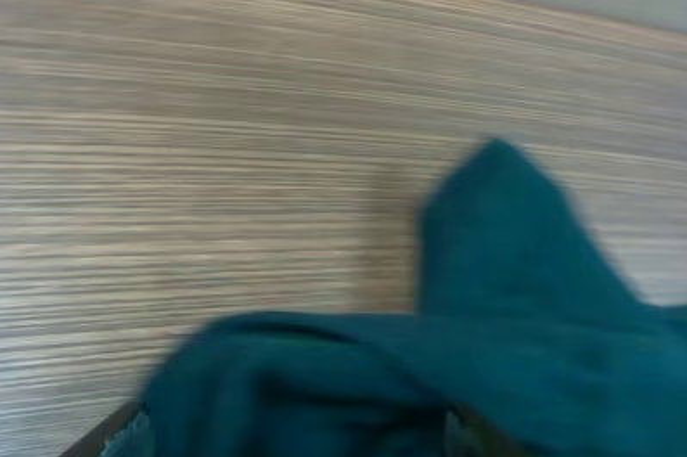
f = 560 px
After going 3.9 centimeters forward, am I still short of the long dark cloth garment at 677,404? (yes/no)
yes
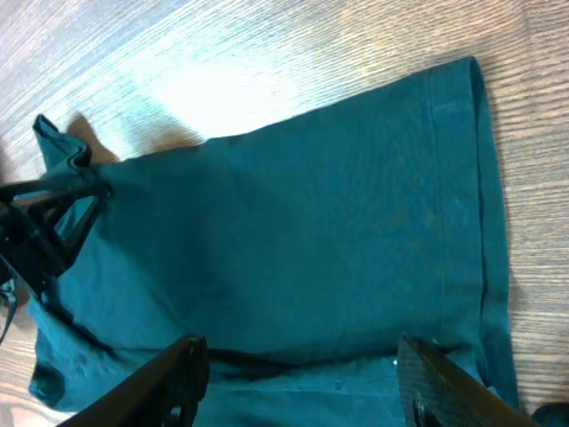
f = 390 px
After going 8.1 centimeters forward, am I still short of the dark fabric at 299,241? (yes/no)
yes
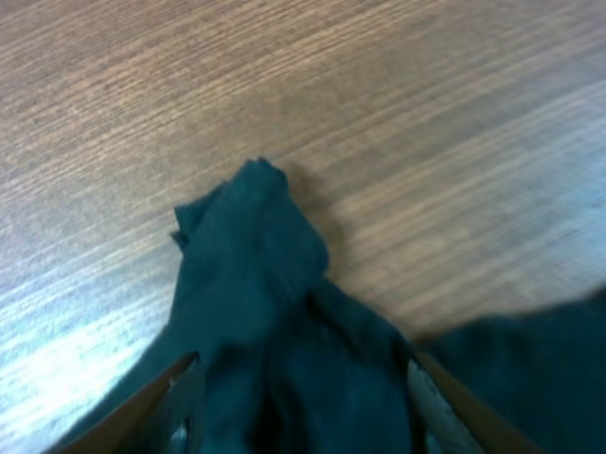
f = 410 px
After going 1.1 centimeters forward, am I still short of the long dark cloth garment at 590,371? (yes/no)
yes
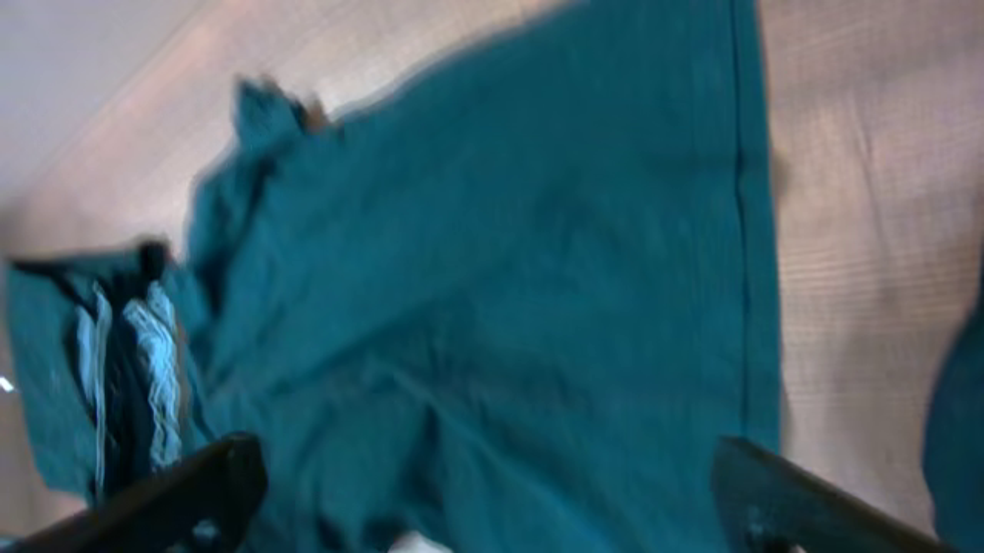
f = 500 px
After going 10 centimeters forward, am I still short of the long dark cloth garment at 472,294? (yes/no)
yes
